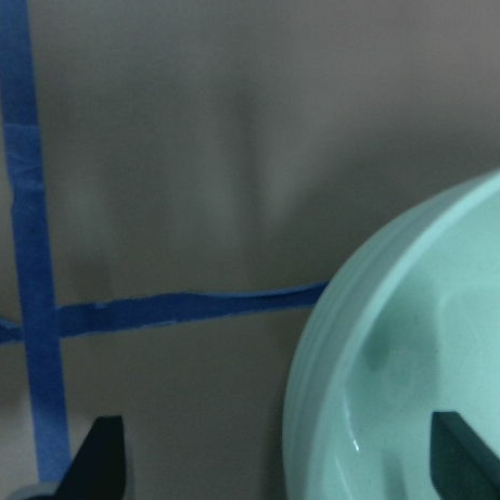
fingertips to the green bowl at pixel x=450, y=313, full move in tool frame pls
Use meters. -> right by 0.065m, then up by 0.030m, then forward by 0.024m
